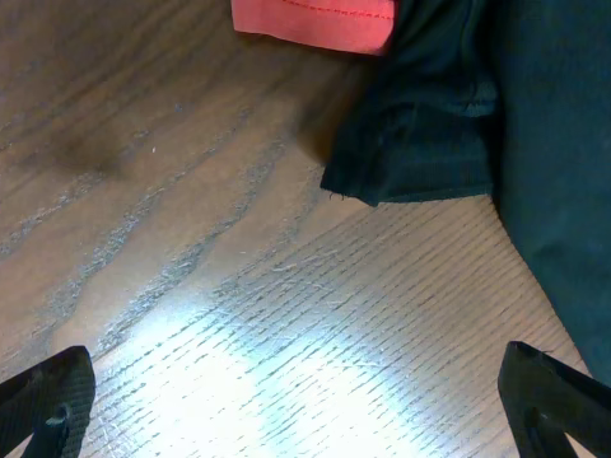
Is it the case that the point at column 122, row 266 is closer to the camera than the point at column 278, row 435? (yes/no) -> Yes
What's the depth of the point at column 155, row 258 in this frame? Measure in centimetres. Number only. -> 15.7
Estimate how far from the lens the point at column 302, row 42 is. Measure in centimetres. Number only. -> 14.4
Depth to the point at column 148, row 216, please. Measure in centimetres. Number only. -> 15.3
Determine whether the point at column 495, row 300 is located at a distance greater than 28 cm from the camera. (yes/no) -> No
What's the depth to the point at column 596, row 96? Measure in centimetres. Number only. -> 15.2
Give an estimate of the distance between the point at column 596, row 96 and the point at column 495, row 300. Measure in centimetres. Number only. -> 9.4
